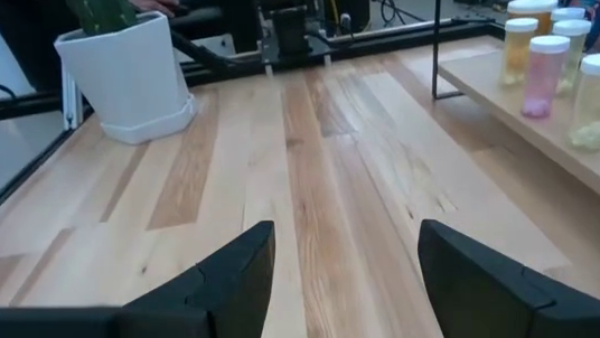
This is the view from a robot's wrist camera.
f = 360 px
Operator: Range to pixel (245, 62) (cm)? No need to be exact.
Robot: 67cm
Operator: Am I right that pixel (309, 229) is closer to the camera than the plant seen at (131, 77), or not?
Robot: yep
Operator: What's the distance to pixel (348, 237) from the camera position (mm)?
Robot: 279mm
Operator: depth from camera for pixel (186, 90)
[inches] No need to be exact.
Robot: 21in
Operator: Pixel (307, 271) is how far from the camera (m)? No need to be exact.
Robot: 0.26m
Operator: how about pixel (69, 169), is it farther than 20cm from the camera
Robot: yep
